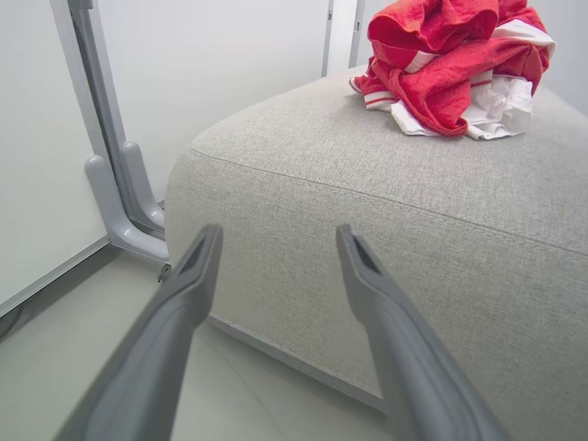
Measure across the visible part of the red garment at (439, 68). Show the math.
True span: about 18.8 cm
Edge pixels: (368, 68), (547, 68)
Span in the image = 547 - 368 = 179 px
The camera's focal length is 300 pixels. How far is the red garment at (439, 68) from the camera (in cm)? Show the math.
Depth = focal length * true span / span in the image = 300 * 18.8 / 179 = 31.5 cm
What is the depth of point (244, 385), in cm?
44.8
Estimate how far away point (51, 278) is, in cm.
51.9
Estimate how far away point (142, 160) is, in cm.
62.7
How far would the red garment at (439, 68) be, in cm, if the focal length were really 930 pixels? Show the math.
Depth = focal length * true span / span in the image = 930 * 18.8 / 179 = 97.7 cm
